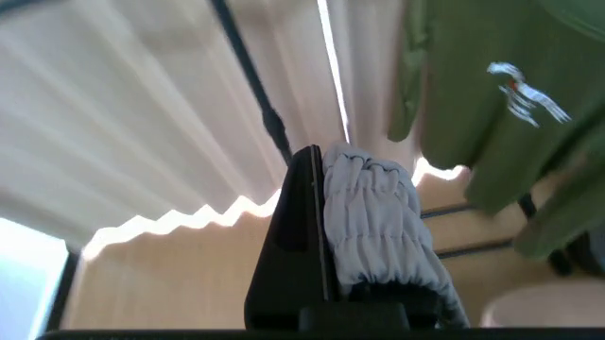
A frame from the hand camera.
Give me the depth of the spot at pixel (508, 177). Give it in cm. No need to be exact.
That's 66 cm.
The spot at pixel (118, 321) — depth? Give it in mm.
The camera is 1412 mm from the spot at pixel (118, 321).
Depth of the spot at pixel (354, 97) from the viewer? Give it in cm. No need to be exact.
Approximately 89 cm.
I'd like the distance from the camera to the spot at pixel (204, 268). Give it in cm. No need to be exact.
Looks like 143 cm.
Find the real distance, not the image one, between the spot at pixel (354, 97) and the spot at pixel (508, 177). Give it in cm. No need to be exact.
Looks like 43 cm.
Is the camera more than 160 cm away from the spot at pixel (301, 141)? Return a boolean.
false
